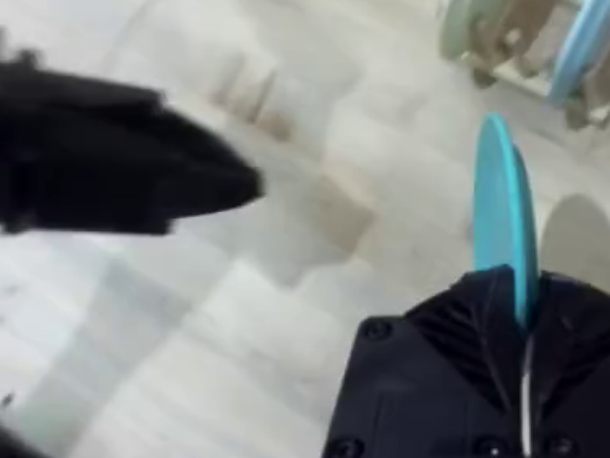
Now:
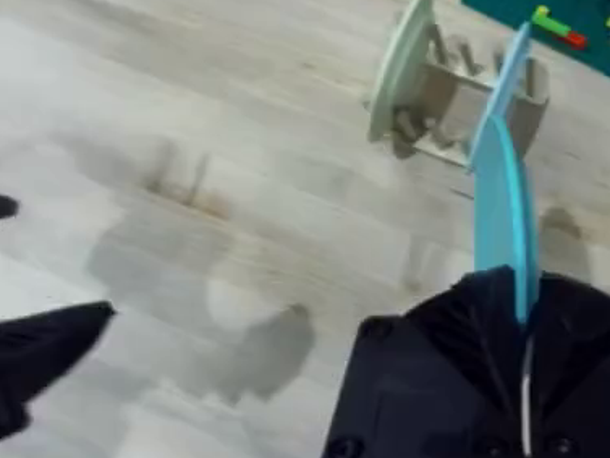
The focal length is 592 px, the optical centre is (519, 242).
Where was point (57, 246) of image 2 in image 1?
hidden
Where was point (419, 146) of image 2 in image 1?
[498, 74]
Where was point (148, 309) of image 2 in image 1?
[202, 233]
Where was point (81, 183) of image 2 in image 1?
hidden
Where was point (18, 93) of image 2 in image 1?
out of view
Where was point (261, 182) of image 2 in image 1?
[325, 103]
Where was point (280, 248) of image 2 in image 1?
[337, 177]
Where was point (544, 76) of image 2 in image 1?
out of view
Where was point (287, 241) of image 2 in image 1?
[345, 171]
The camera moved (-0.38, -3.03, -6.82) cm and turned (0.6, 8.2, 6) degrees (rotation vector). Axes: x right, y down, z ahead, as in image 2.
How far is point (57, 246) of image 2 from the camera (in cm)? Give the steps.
Same point in image 1: hidden, so can't triangulate
Depth: about 47.9 cm
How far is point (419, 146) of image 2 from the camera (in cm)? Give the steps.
Same point in image 1: (498, 74)
Lens distortion: small
Without the rotation = (498, 74) rotated by (-0.6, -8.2, -6) degrees = (395, 85)
Disparity in y = 85 - 146 = -61 px
Pixels from centre = 85 - 242 = -157 px
Depth = (focal length * move down - pixels from centre * move ahead) / disparity = (592 * (-3.03) - (-157) * (-6.82)) / (-61) = (-1793.76 - 1070.74) / (-61) = -2864.5 / (-61) = 47.0 cm
